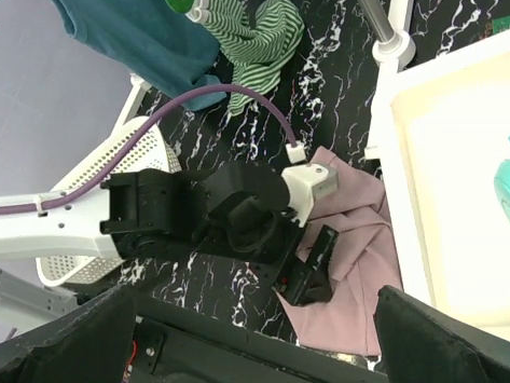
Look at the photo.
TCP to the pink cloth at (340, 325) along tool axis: 17.8 centimetres.
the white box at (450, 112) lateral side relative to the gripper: Right.
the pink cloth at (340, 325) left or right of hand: Right.
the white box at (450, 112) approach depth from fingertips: 17.7 centimetres.
